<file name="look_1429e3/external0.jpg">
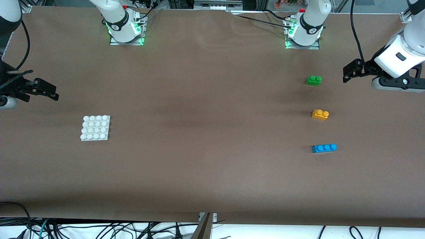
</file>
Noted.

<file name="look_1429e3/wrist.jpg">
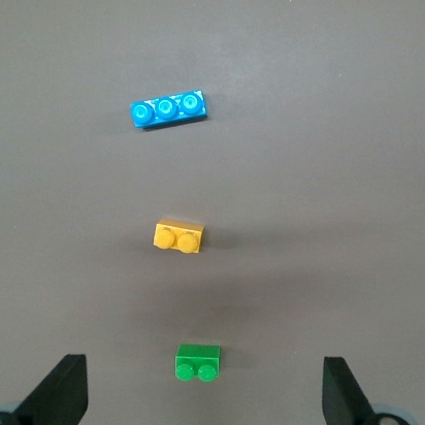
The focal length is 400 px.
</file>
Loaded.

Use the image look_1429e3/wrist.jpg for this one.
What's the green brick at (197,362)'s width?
I'd say 2.5 in.

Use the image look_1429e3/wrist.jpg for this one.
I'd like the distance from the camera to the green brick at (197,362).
The camera is 22.8 in from the green brick at (197,362).

